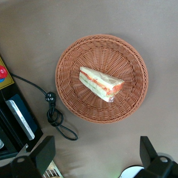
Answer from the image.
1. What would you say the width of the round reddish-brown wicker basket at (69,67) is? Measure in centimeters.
28.9 cm.
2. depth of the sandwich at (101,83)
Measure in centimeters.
40.1 cm.
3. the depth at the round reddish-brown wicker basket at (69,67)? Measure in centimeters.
47.3 cm.
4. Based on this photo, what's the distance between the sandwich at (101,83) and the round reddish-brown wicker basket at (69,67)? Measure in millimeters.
141 mm.
